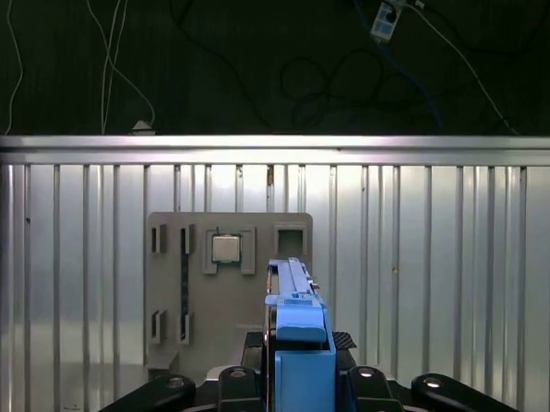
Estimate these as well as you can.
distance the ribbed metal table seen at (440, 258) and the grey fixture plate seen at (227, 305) ~10.8 inches.
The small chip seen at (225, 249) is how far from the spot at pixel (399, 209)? ~8.8 inches.
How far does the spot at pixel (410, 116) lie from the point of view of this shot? ~50.5 inches.
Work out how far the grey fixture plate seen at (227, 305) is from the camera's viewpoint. ~18.1 inches.
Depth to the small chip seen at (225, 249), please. ~17.6 inches.
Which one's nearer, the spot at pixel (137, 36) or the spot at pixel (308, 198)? The spot at pixel (308, 198).
